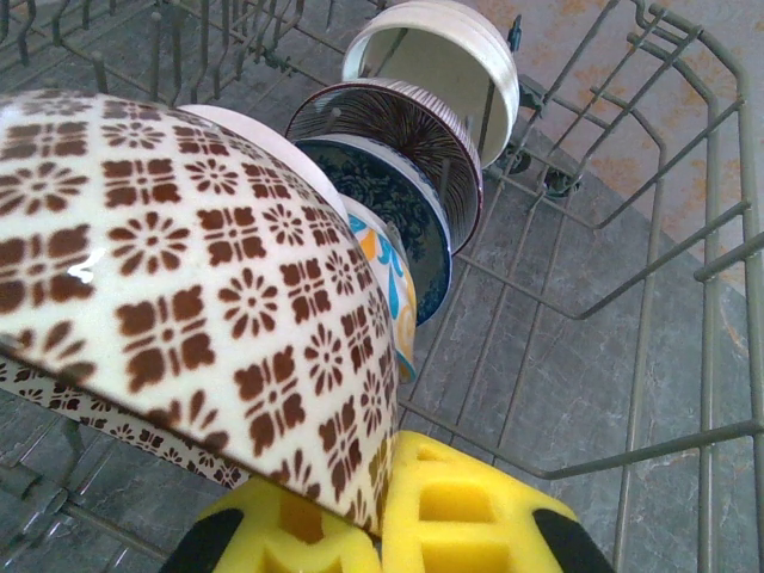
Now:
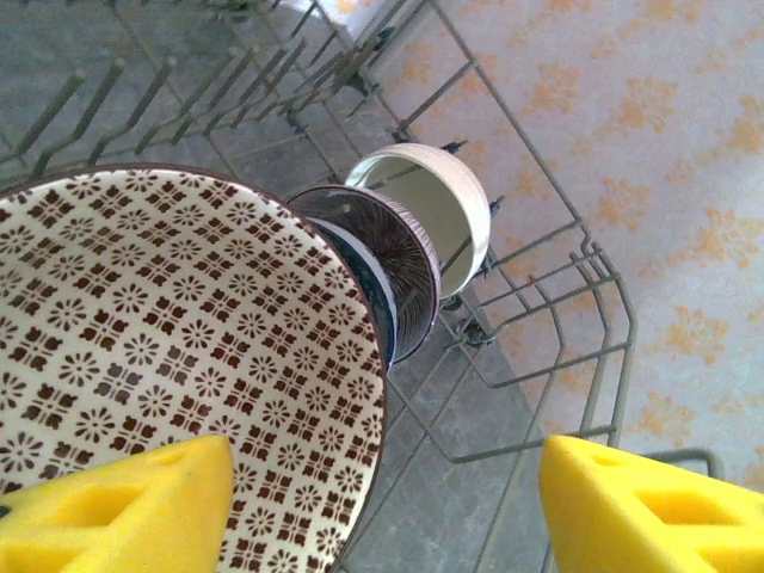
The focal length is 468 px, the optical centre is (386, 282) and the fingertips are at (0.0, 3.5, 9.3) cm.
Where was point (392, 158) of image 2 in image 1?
[376, 34]
